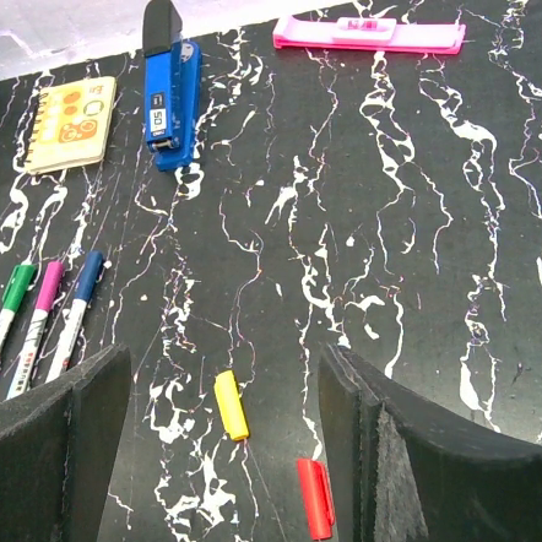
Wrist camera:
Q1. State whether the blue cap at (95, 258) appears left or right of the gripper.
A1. left

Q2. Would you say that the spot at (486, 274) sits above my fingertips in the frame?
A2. yes

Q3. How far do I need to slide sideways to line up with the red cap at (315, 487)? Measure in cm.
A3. 4.4 centimetres to the right

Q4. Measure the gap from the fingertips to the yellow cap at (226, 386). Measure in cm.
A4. ~15.7 centimetres

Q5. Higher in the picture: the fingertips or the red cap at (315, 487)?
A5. the fingertips

